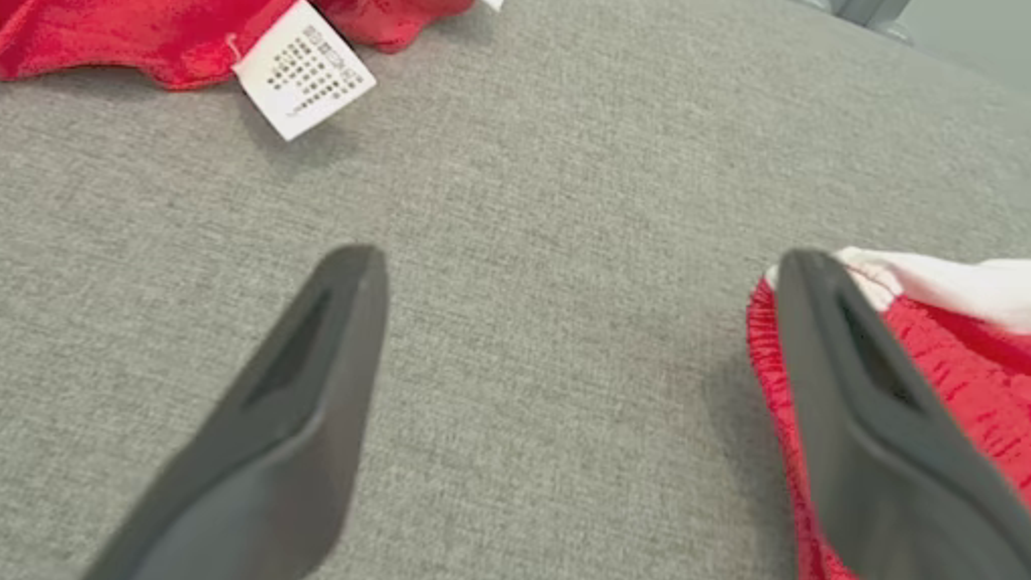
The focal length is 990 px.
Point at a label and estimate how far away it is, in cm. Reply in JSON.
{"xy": [304, 73], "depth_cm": 23.3}
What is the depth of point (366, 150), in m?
0.25
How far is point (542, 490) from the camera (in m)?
0.20
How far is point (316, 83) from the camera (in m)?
0.23
